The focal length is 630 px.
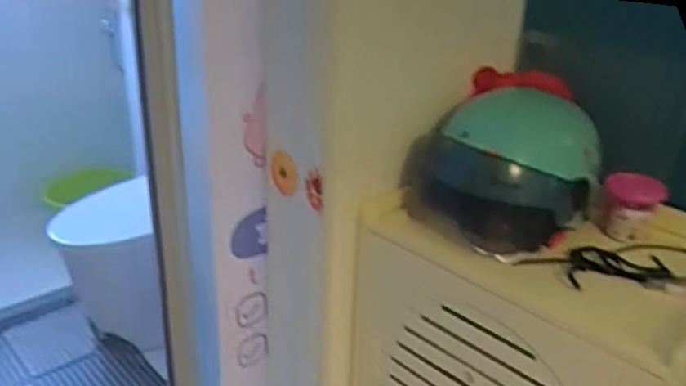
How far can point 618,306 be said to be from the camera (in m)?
0.671

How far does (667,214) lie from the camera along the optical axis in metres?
0.742

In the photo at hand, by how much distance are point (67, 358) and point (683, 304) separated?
1.941m

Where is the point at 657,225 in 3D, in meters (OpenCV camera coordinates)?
(0.374, 0.038, 0.749)

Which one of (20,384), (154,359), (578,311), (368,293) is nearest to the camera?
(578,311)

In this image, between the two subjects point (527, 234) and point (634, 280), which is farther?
point (527, 234)

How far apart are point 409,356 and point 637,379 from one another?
12.23 inches

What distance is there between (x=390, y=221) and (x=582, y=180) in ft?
0.771

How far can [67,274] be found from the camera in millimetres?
2139

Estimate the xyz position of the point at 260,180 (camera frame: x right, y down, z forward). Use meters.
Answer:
(-0.120, -0.019, 0.922)

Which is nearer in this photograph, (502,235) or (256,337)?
(502,235)

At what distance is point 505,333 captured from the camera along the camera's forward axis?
0.701m

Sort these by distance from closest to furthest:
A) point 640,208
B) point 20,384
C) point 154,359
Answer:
point 640,208
point 20,384
point 154,359

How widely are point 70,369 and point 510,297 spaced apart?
178.5 cm

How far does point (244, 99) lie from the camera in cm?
92.9

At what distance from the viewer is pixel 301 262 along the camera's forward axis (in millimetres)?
920

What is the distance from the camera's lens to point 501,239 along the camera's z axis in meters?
0.773

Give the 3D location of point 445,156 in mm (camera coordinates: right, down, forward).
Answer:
(123, -44, 757)

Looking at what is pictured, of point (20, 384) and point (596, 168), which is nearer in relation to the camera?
point (596, 168)

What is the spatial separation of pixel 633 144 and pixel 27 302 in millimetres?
2131

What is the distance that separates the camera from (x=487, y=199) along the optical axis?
2.410 feet

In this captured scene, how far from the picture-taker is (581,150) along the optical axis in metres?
0.752

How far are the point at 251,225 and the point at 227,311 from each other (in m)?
0.192
